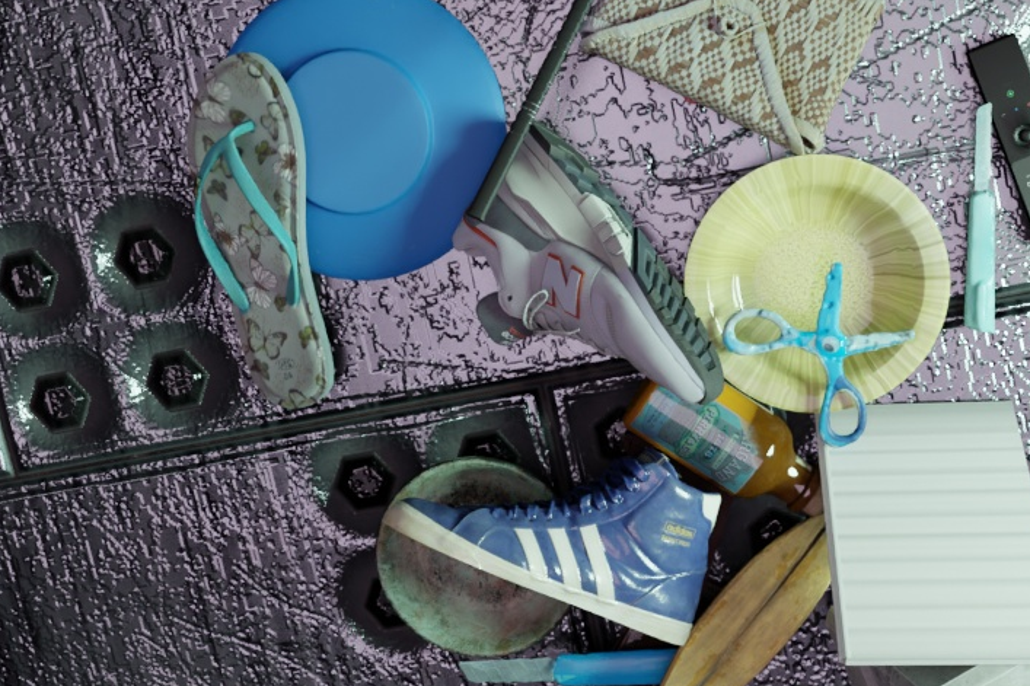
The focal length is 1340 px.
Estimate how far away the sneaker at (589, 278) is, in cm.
94.5
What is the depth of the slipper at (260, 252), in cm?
98.0
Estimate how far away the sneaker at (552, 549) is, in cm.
94.2
